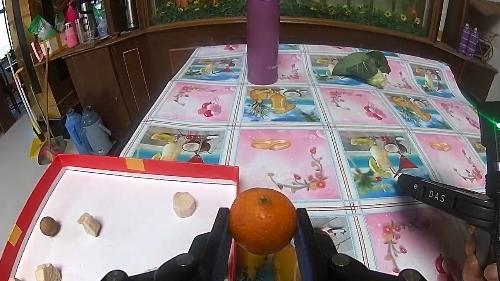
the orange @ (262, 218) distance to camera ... 10.0 centimeters
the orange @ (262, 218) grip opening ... 3.0 centimeters
